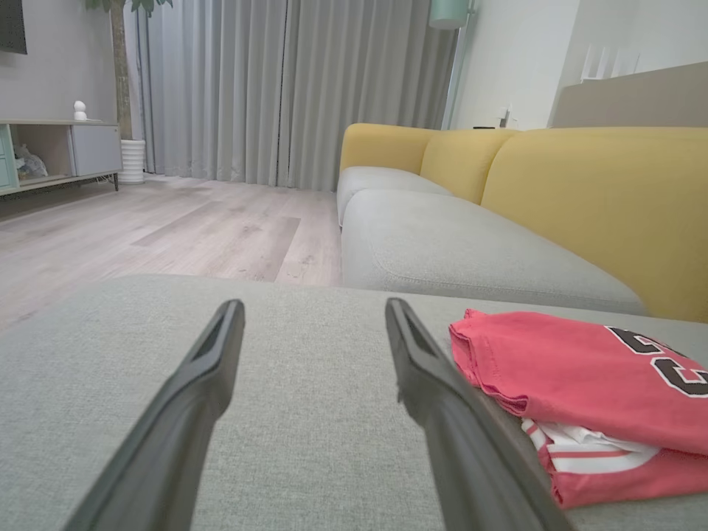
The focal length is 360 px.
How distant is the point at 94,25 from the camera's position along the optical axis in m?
2.532

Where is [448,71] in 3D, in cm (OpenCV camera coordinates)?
(84.8, -175.9, 341.3)

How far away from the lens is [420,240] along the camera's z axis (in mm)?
830

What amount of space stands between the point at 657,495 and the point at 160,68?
4.157 m

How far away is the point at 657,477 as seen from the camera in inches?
9.12

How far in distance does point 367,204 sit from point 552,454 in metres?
1.125

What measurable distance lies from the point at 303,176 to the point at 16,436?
359.9cm

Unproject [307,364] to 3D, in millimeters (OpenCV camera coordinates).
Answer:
(-39, 85, 303)

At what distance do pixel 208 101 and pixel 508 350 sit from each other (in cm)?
379.8

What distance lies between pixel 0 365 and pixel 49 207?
7.531 feet

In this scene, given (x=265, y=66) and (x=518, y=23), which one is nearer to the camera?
(x=518, y=23)

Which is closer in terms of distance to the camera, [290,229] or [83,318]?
[83,318]

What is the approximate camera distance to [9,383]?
9.43 inches

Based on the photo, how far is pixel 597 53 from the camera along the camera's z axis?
5.526 feet

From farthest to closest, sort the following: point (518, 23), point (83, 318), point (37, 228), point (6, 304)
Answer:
1. point (518, 23)
2. point (37, 228)
3. point (6, 304)
4. point (83, 318)

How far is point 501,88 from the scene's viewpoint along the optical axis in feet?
7.729

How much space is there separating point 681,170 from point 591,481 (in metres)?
0.821

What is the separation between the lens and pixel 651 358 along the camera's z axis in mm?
314

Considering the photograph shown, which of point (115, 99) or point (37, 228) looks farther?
point (115, 99)

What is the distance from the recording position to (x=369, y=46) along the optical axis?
3308 mm

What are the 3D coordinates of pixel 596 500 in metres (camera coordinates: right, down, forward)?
(0.143, 0.139, 0.215)

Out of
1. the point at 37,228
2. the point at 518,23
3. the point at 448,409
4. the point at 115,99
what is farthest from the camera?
the point at 115,99

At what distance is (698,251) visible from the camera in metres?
0.711
